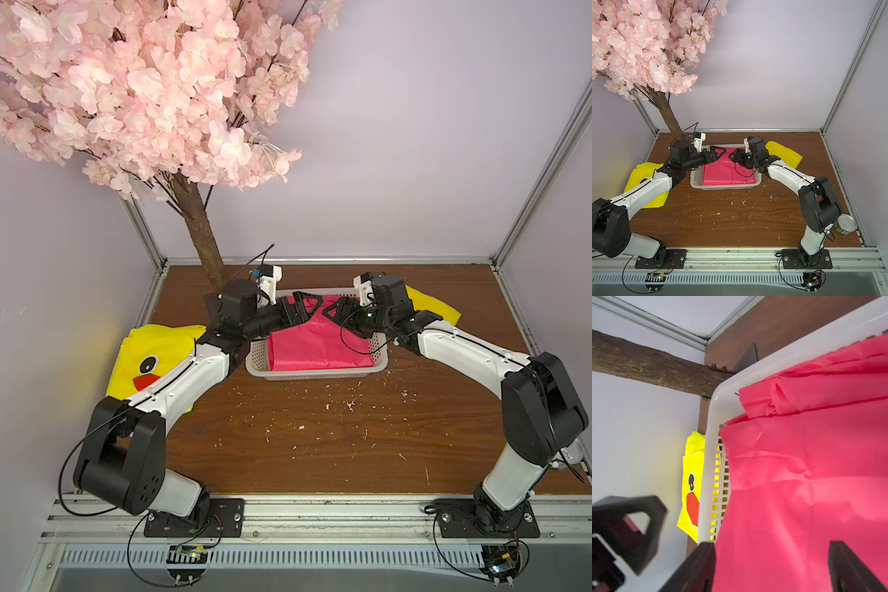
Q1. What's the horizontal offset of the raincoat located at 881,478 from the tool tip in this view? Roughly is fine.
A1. right by 0.08 meters

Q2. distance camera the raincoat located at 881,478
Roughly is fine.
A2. 0.14 meters

